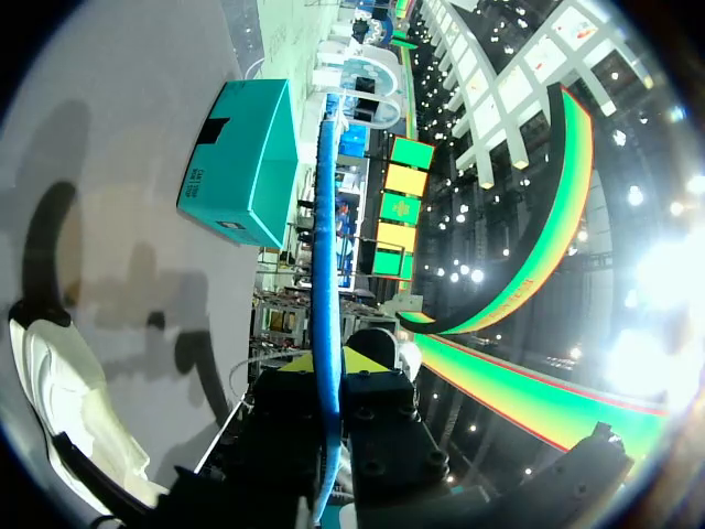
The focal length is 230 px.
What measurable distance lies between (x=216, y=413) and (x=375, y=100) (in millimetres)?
6292

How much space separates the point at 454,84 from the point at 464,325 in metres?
7.47

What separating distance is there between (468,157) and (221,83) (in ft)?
21.88

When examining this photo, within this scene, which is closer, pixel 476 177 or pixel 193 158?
pixel 193 158

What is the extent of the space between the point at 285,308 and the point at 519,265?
4.42 m

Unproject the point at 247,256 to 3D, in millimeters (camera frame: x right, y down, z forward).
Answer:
(-341, -27, 766)

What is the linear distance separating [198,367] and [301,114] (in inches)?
212.21

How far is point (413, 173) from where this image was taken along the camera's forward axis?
23.463 ft

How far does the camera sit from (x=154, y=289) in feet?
0.91

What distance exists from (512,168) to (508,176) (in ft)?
0.87

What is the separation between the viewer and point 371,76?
4.38 m

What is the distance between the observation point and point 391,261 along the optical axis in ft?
8.82

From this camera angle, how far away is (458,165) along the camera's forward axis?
5773 mm

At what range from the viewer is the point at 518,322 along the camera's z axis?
407.0 cm

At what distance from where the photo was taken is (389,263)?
268.6 cm

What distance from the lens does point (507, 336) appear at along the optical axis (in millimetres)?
4279

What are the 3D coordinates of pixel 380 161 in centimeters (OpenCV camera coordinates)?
(115.6, -331.2, 698.5)

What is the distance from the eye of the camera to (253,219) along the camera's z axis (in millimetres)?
368

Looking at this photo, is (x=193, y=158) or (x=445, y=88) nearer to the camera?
(x=193, y=158)

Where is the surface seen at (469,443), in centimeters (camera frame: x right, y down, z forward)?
(315.0, 452.8, 391.4)

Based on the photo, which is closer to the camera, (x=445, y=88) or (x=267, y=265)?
(x=267, y=265)

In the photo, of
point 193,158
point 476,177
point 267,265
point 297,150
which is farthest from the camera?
point 476,177

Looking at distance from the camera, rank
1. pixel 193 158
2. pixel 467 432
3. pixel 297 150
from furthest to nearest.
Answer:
pixel 467 432
pixel 297 150
pixel 193 158
